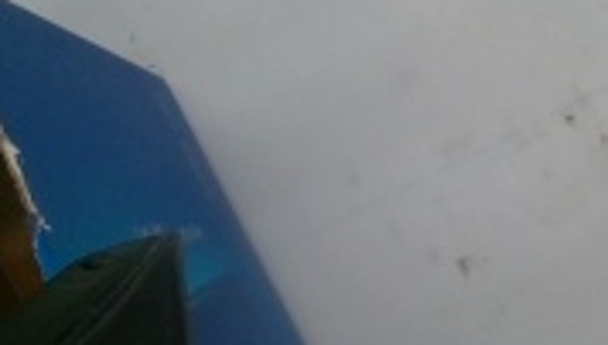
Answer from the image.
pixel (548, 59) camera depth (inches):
12.1
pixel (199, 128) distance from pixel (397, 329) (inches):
4.7
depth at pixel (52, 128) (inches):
7.5
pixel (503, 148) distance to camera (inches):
12.2
